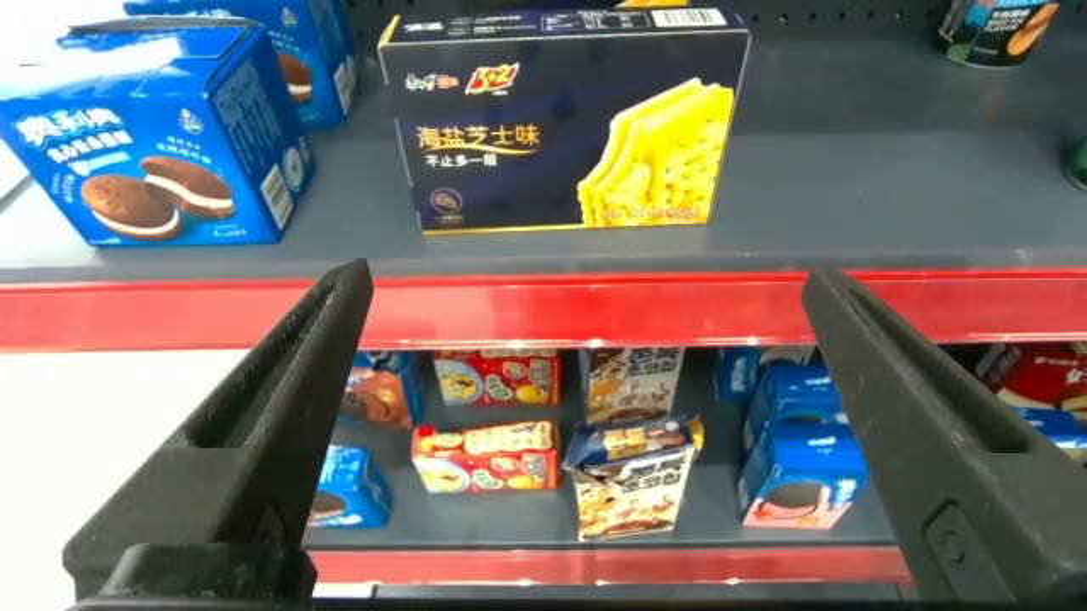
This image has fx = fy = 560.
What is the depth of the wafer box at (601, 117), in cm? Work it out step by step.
True size ≈ 15.6 cm
Edges: (396, 123), (732, 114)
Size in the image = √((732 − 396)² + (123 − 114)²) = 336 px
Depth = focal length × true size / size in the image = 560 × 15.6 / 336 = 26.0 cm
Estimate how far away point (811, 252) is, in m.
0.292
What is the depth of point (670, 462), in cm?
49.3
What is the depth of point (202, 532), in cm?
6.7
